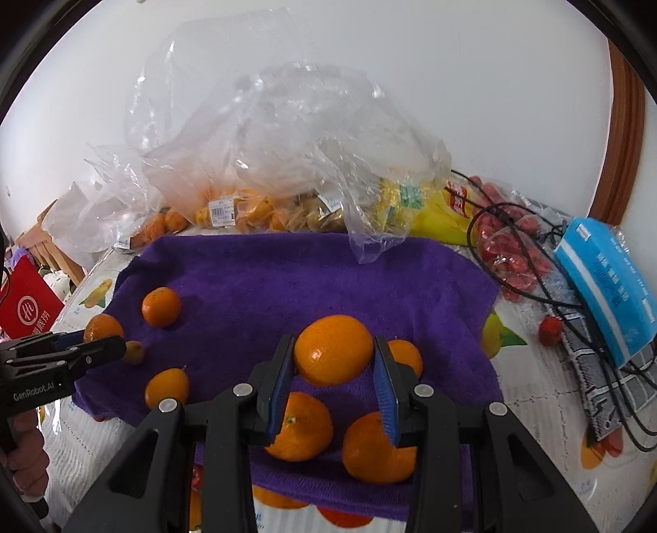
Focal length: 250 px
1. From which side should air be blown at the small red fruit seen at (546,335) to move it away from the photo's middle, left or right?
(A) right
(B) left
(B) left
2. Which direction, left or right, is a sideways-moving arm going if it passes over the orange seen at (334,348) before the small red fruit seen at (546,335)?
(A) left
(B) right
(B) right
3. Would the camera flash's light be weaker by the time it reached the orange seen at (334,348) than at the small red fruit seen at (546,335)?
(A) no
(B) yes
(A) no
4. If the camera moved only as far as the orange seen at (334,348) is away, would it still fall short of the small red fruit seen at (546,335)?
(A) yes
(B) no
(A) yes
